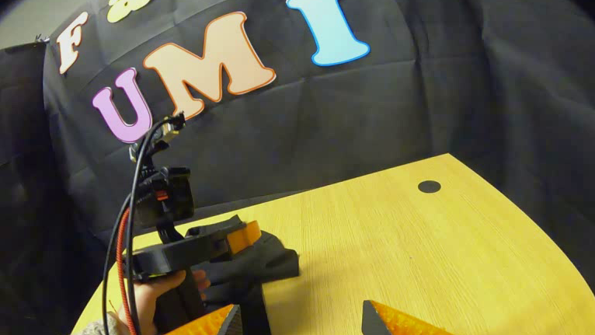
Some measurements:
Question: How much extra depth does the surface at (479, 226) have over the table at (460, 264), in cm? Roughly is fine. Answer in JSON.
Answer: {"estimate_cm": 6}

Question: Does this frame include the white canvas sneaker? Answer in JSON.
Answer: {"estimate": false}

